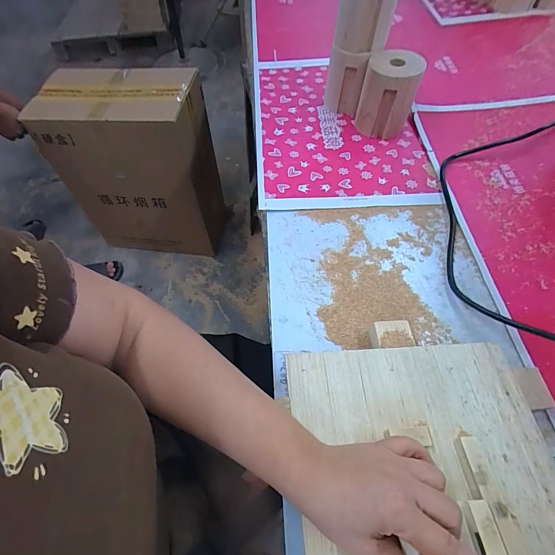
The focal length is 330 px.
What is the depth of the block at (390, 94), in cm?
53.0
